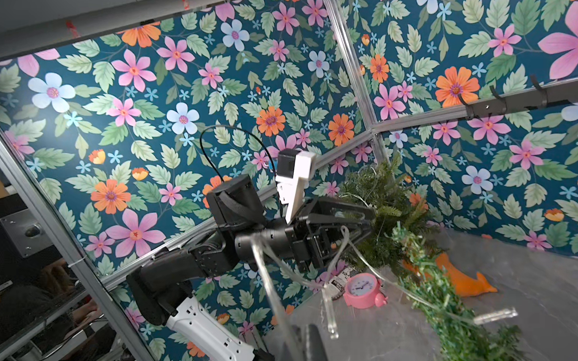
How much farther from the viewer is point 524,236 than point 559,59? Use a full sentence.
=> In this image, point 524,236 is behind point 559,59 by roughly 20.3 cm.
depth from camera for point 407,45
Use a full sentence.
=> Looking through the camera, point 407,45 is about 77.2 cm away.
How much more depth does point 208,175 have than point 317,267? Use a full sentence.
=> How much farther point 208,175 is than point 317,267 from the camera: 48.4 cm.
